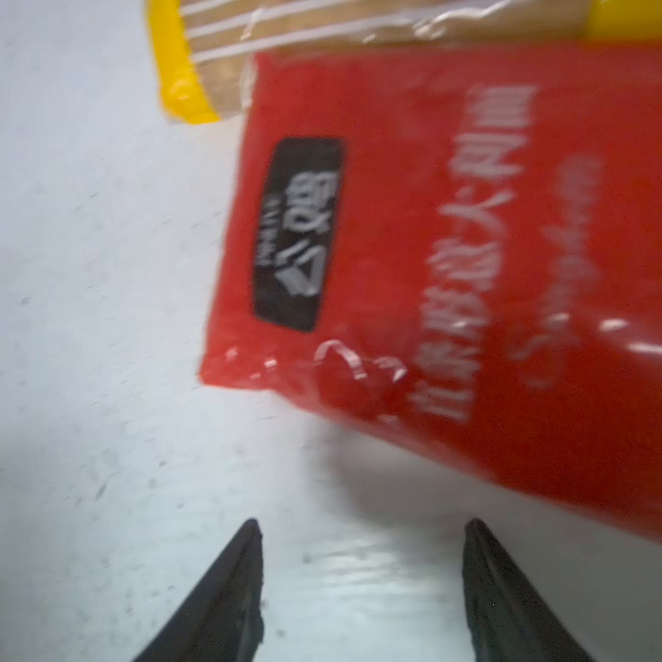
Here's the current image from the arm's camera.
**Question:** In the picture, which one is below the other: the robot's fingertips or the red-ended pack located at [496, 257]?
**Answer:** the robot's fingertips

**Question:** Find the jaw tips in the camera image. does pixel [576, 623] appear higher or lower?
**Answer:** lower

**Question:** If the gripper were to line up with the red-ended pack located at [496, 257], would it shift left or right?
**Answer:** right

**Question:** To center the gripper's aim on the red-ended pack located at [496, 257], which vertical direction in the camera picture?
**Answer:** up

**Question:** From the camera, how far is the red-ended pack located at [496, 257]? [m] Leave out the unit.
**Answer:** 0.068

